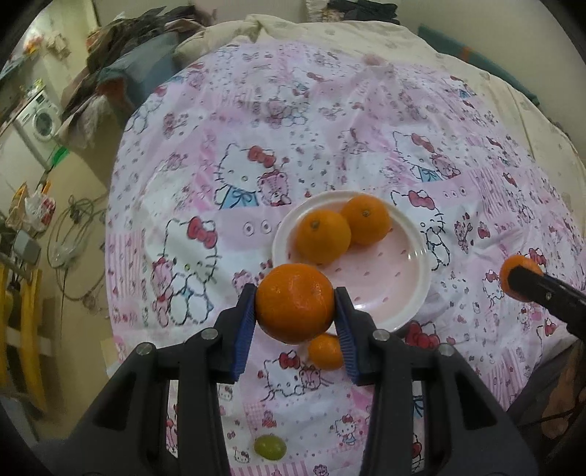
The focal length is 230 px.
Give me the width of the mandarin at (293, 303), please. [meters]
0.038 meters.
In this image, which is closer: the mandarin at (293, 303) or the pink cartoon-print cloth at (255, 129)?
The mandarin.
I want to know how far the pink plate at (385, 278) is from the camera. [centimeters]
26.6 centimeters.
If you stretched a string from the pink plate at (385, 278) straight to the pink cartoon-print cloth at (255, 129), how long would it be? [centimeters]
32.5 centimeters.
